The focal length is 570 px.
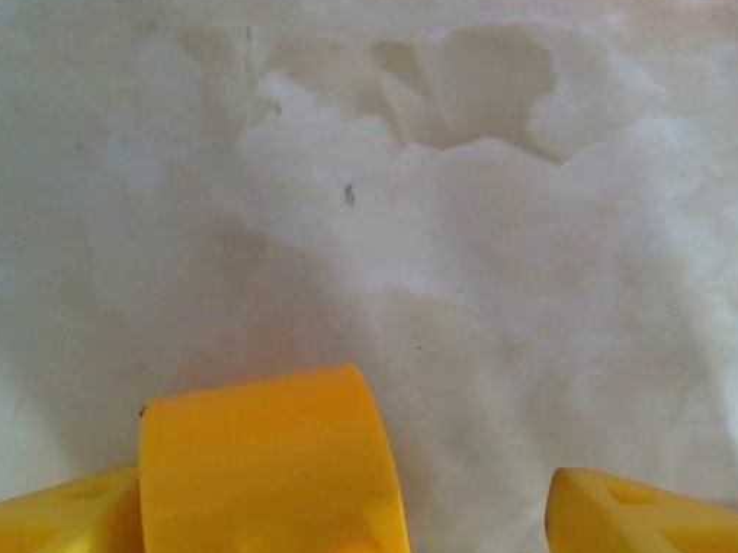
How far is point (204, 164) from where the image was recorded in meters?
0.104

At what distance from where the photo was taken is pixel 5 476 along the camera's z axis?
9.4 centimetres

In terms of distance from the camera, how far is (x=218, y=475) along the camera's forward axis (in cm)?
6.9

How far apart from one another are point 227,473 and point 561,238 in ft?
0.276

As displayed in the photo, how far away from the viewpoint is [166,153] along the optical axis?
0.337 ft

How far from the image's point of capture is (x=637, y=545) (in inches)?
2.63

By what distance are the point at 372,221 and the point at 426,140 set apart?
2.0 centimetres

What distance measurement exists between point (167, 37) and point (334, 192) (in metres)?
0.041

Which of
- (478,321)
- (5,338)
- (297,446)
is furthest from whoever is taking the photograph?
(478,321)

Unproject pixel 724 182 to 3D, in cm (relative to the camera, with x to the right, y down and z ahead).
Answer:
(8.1, -2.2, 13.2)

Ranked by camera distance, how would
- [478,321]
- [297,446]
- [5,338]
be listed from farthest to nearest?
[478,321]
[5,338]
[297,446]

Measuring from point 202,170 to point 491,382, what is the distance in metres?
0.070

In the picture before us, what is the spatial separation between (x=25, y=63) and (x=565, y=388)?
12.0cm

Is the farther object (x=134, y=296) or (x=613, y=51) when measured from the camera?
(x=613, y=51)

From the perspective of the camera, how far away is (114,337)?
0.326 feet

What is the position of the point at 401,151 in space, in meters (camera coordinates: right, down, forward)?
(0.006, -0.025, 0.114)

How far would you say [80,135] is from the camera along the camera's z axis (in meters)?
0.099

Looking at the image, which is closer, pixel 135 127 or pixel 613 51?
pixel 135 127

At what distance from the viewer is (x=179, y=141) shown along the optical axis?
103mm

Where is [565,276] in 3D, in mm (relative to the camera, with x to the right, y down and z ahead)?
(41, 0, 121)

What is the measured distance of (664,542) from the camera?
6.7cm

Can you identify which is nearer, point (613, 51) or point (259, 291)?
point (259, 291)

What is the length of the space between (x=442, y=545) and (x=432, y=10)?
0.352 feet
